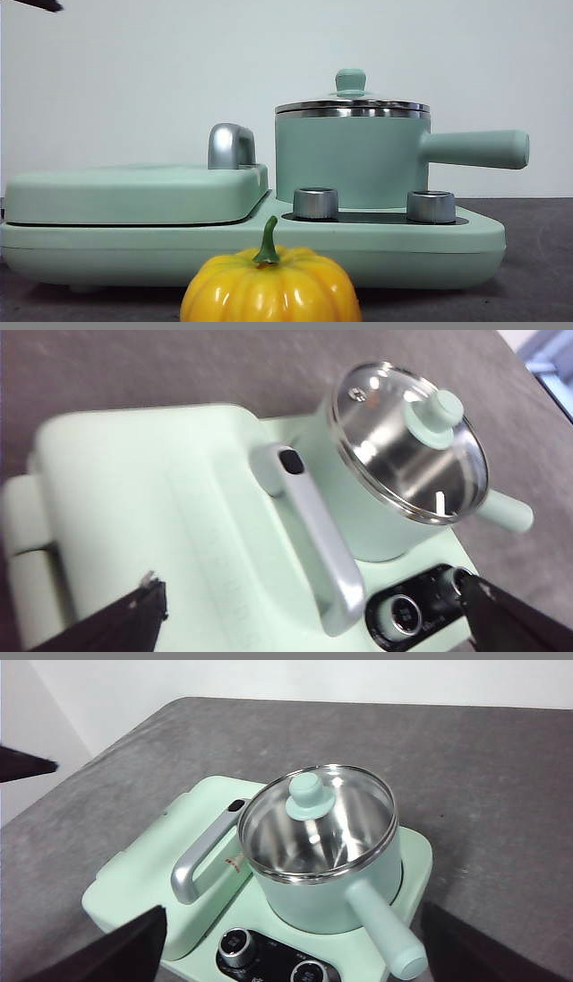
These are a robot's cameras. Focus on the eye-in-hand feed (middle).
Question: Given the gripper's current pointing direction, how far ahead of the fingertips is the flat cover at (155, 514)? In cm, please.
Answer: 15.3 cm

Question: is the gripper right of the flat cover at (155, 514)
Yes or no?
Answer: yes

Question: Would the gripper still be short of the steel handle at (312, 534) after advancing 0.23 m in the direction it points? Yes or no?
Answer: no

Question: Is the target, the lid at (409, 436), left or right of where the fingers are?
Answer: right

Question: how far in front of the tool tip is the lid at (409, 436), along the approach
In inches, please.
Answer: 8.8 in

